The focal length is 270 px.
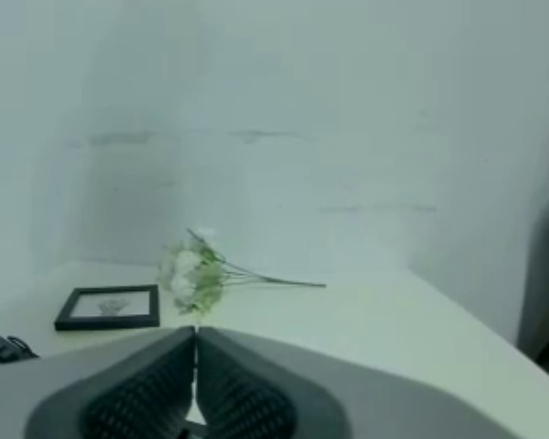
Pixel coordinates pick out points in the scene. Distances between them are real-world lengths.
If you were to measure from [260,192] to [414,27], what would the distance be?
52.7cm

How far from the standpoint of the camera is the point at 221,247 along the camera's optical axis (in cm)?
56.0

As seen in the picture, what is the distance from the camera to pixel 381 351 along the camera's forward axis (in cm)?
35.6

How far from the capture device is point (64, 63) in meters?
0.422

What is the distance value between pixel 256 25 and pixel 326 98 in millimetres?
210

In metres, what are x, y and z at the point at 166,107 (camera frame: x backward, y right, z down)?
(-0.487, -0.215, -0.231)

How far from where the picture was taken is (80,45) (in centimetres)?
42.1

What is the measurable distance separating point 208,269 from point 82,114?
44.2 centimetres

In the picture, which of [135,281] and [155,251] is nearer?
[135,281]

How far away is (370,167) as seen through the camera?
1.874ft

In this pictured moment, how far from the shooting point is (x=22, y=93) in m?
0.414

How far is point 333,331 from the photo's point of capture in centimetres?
39.7

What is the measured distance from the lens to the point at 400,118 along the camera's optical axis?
0.561 metres

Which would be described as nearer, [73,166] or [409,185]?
[73,166]

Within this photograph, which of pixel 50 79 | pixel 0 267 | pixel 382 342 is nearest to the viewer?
pixel 382 342

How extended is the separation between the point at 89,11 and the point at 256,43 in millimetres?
402

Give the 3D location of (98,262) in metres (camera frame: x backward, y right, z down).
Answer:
(-0.522, -0.393, 0.107)

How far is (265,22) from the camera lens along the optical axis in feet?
1.574

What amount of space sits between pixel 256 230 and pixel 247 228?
19mm

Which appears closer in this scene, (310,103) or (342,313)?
(342,313)

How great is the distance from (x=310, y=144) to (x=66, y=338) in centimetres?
54.2

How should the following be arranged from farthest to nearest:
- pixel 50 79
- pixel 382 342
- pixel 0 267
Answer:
pixel 0 267, pixel 50 79, pixel 382 342

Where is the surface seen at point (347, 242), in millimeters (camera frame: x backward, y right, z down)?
(-594, 157, 50)
